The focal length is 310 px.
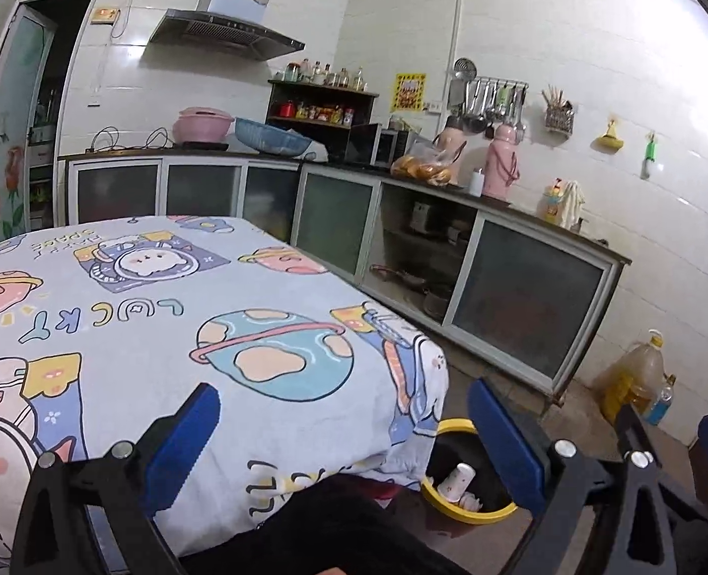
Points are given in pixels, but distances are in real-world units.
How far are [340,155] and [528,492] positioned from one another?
97.99 inches

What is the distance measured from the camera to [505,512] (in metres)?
0.415

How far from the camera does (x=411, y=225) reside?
168.7 cm

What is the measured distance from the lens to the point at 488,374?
1.252 metres

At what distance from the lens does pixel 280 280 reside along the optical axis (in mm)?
506

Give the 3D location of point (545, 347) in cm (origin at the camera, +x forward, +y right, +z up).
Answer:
(107.6, 78.5, -23.8)

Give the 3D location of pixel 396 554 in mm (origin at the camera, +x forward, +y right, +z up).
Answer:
(187, 38, -224)

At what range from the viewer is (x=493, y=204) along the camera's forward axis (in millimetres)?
1123

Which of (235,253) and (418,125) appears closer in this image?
(235,253)

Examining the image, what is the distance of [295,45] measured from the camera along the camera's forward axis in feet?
4.840

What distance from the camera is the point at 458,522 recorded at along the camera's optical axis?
447 millimetres

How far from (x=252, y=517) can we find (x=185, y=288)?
33.9 cm

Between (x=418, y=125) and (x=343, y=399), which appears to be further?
(x=418, y=125)

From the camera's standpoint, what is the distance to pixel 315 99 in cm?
217.5

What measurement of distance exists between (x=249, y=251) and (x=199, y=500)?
0.516 meters

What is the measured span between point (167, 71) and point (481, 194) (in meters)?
2.088

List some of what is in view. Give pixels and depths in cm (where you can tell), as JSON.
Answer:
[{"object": "open doorway", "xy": [47, 106]}, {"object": "hanging tablecloth", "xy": [142, 338], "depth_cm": 27.7}]

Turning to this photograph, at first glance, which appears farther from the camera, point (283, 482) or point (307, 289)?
point (307, 289)
